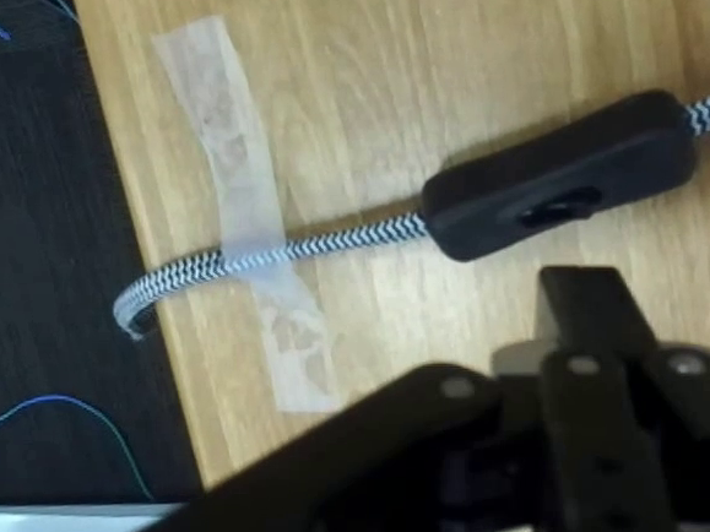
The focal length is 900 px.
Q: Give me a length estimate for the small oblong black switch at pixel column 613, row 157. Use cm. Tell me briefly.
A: About 5.8 centimeters.
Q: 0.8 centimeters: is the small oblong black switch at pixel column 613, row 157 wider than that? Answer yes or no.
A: Yes
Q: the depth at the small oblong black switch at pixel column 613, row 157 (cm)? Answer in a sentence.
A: The small oblong black switch at pixel column 613, row 157 sits about 18.1 centimeters away.
